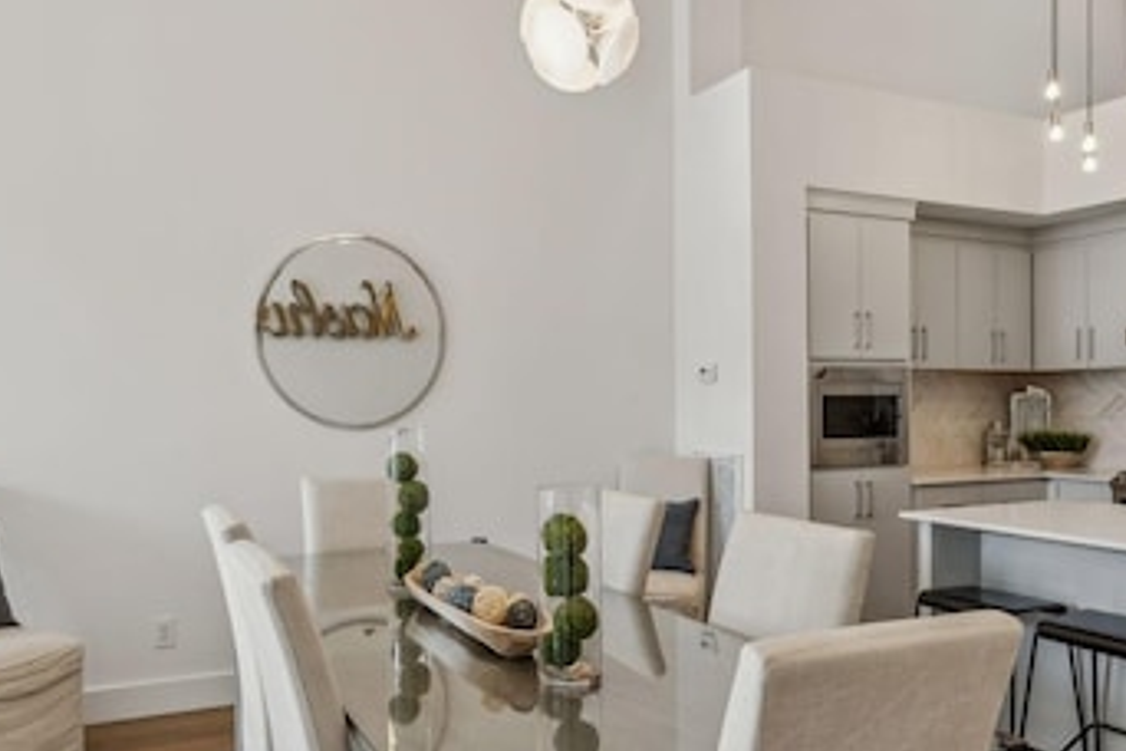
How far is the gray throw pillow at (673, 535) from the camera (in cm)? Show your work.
Opposite edges: (680, 499), (673, 572)
True size ≈ 34.6 cm
Size in the image = √((680 - 673)² + (572 - 499)²) = 73 px
Focal length ≈ 930 px
Distance = focal length × true size / size in the image = 930 × 34.6 / 73 = 440.8 cm
